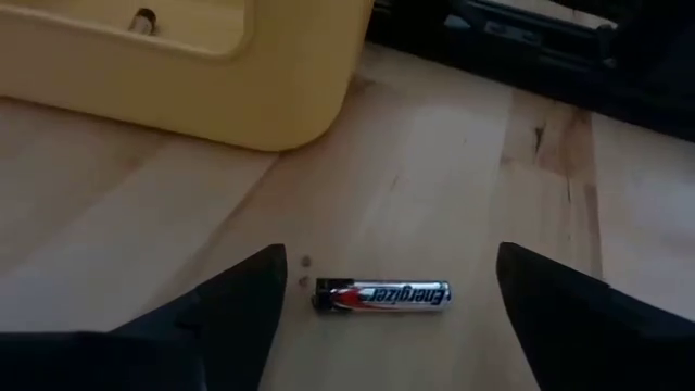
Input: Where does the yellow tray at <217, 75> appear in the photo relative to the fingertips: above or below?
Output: Above
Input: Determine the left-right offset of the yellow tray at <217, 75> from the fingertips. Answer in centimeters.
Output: Left 5.5 centimeters
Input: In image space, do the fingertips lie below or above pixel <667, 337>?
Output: Above
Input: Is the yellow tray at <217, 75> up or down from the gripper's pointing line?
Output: Up
